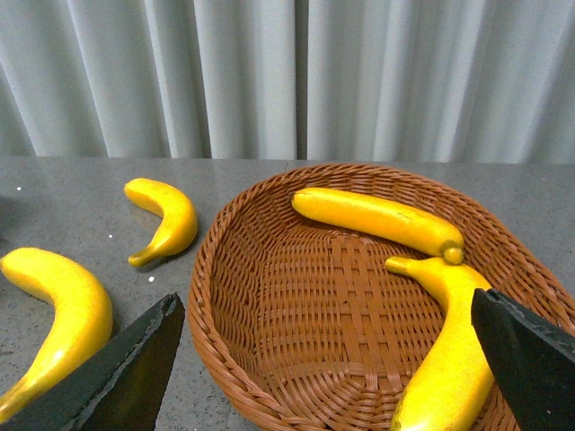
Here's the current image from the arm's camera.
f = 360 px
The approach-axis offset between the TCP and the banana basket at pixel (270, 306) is 6 in.
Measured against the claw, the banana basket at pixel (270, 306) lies left.
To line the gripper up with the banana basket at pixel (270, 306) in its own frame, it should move 1 in left and 6 in down.
